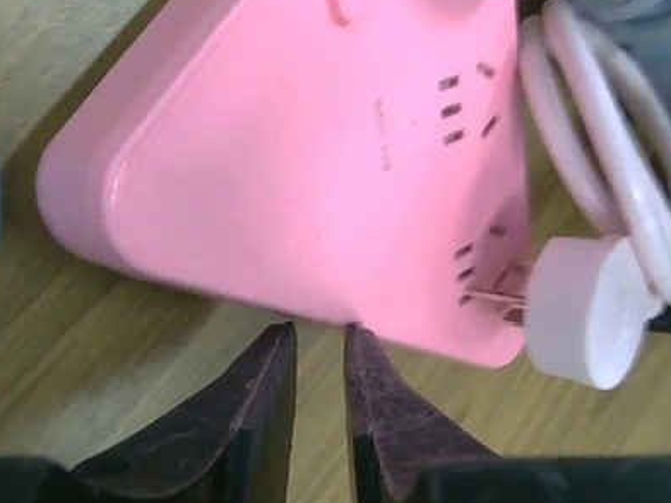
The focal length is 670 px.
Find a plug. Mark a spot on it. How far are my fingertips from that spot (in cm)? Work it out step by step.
Where the fingertips would meet: at (317, 335), depth ~ 14.9 cm
Plug: at (587, 313), depth ~ 14.2 cm
Ahead = object depth - fingertip depth = 14.2 - 14.9 = -0.7 cm
Right of the fingertips ~ 5.8 cm
Down from the fingertips ~ -0.5 cm
Total distance = sqrt(ahead**2 + right**2 + down**2) = sqrt((-0.7)**2 + 5.8**2 + (-0.5)**2) = 5.9 cm
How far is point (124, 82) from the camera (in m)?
0.116
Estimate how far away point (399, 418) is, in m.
0.091
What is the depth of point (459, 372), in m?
0.225
